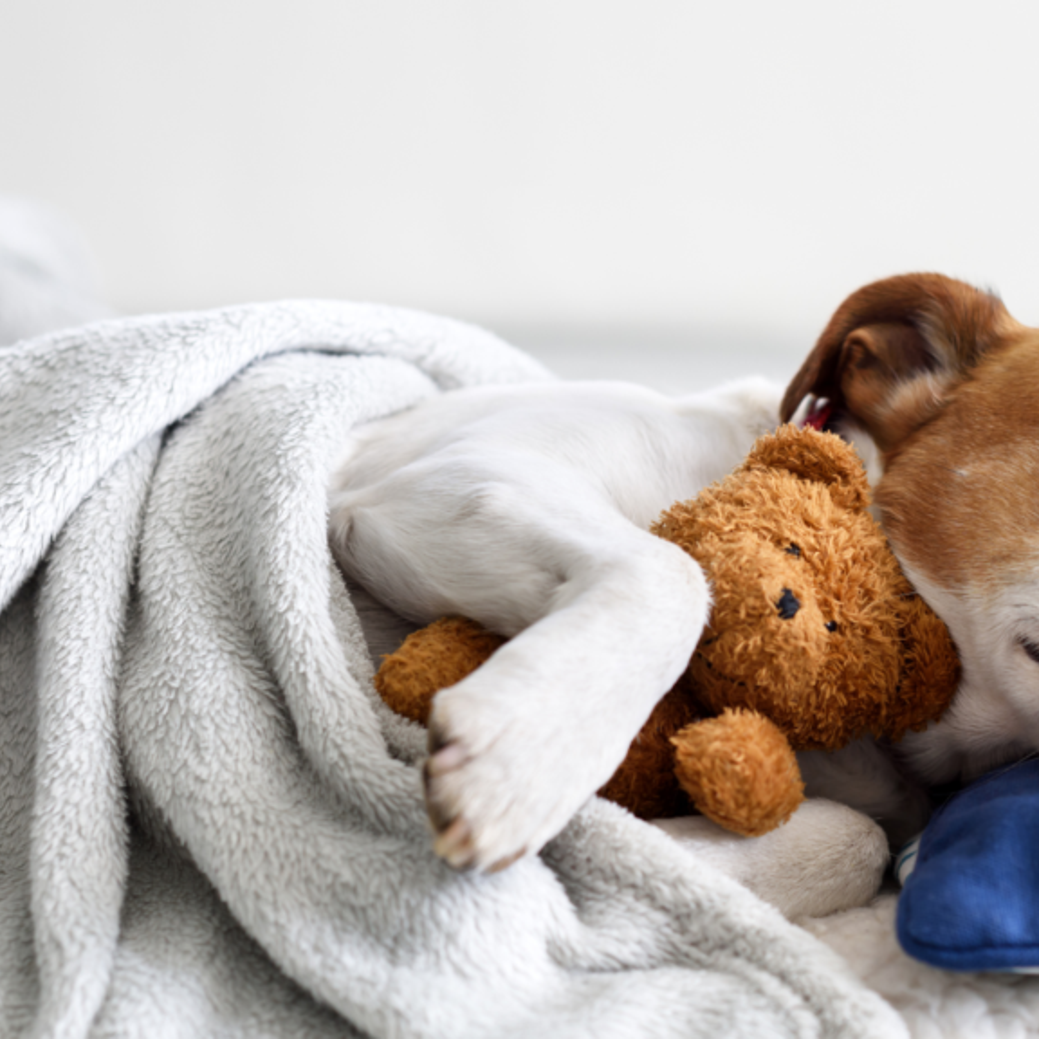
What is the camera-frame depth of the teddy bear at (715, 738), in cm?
57.5
